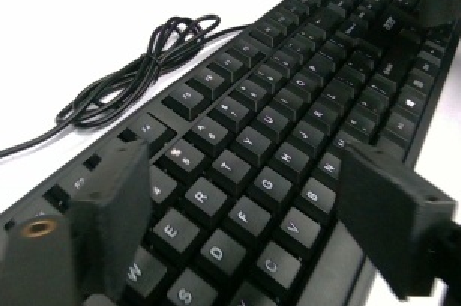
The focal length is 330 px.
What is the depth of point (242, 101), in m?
0.175
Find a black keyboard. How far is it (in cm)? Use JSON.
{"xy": [323, 81], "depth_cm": 19.6}
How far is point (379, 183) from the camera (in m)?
0.078
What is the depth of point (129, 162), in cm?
8.1
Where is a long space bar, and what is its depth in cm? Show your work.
Position in the image: (334, 275)
Edges: (313, 270), (350, 288)
Size in the image = √((350 - 313)² + (288 - 270)²) = 41 px
Actual size ≈ 1.5 cm
Depth = focal length · actual size / size in the image = 330 · 1.5 / 41 = 12.1 cm
